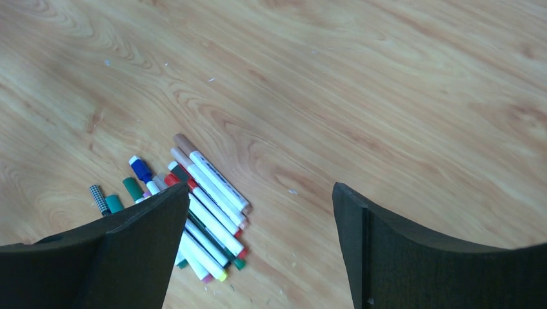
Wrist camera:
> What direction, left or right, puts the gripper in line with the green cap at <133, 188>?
left
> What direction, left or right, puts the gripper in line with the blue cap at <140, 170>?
left
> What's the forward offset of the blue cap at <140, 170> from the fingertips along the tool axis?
108mm
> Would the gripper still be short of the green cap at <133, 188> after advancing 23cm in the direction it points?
no
